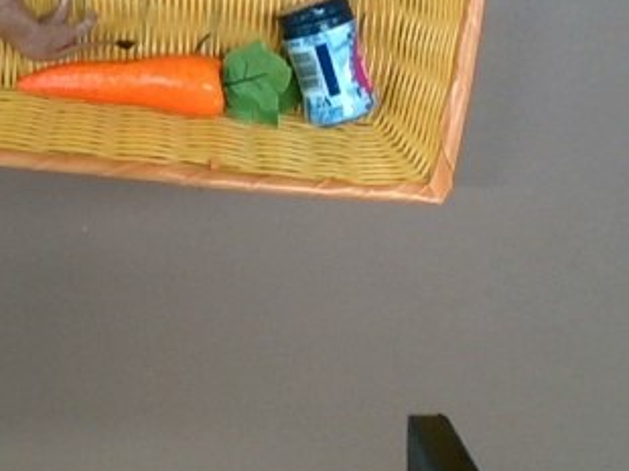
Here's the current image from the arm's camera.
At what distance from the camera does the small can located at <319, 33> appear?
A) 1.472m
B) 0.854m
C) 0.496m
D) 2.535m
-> C) 0.496m
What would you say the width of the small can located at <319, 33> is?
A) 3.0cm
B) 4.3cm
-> B) 4.3cm
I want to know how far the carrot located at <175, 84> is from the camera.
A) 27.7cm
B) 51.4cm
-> B) 51.4cm
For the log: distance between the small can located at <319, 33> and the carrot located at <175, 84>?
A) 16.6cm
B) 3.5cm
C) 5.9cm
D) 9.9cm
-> D) 9.9cm
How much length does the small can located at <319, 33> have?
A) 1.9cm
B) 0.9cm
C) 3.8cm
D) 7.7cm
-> D) 7.7cm
